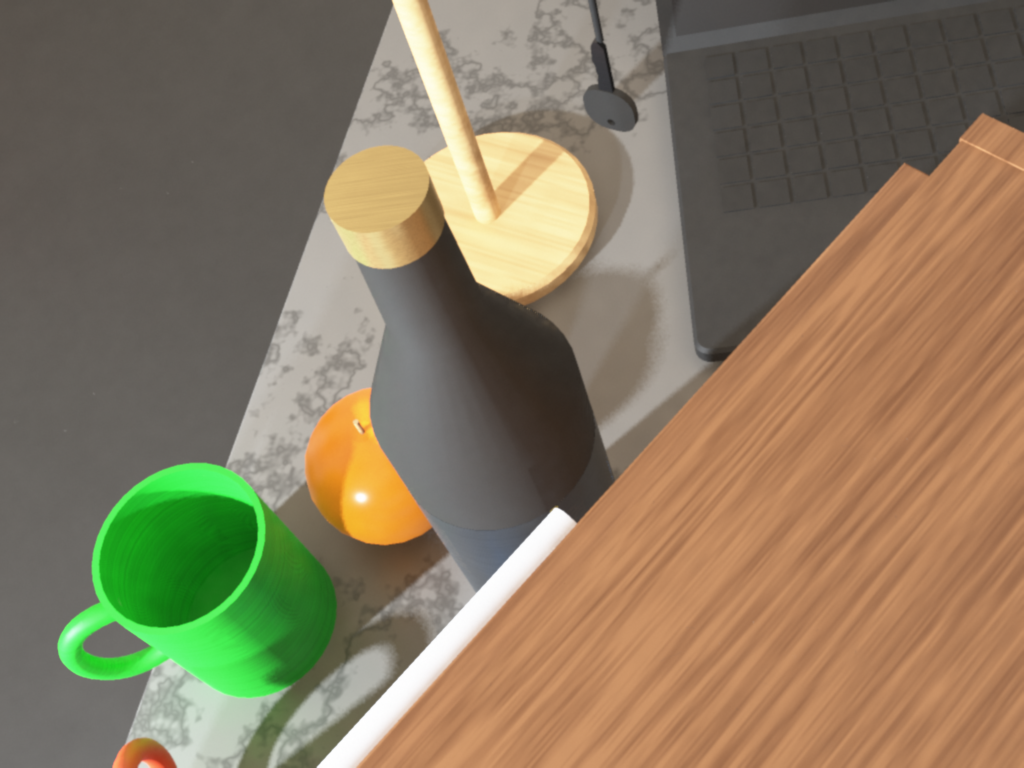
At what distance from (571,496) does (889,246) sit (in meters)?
0.193

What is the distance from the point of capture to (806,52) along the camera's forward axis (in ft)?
2.337

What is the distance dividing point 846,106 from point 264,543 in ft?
1.287

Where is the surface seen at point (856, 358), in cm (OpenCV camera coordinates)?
(7.7, -0.6, 28.1)

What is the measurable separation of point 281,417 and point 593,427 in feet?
0.871

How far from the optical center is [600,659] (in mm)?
260

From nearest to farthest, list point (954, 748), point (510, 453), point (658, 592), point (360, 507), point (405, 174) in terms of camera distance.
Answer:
1. point (954, 748)
2. point (658, 592)
3. point (405, 174)
4. point (510, 453)
5. point (360, 507)

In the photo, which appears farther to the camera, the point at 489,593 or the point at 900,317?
the point at 489,593

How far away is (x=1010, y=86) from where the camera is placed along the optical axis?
673 mm

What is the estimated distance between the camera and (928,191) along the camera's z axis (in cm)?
29.9

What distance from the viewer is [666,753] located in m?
0.248

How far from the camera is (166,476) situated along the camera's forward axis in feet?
1.847

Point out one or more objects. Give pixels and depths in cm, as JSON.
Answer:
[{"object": "mug", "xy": [193, 570], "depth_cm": 62.4}]

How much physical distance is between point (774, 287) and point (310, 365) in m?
0.253

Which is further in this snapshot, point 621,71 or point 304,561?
point 621,71

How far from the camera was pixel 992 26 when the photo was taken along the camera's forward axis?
27.33 inches

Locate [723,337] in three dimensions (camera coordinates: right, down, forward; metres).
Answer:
(0.106, -0.023, 0.634)

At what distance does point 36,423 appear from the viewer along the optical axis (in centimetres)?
156.9
